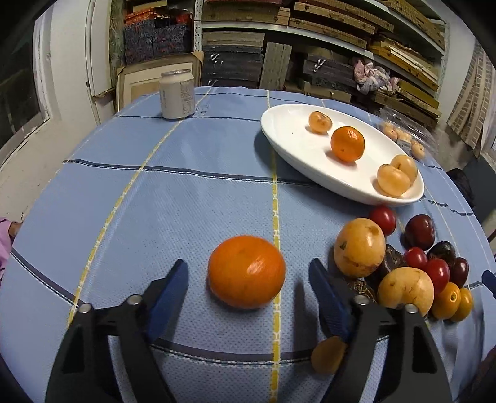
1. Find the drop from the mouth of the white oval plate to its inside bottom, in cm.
3.3
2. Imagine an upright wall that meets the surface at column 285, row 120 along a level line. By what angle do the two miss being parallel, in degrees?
53
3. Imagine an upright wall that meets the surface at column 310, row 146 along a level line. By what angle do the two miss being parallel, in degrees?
89
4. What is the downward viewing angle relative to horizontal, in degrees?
47
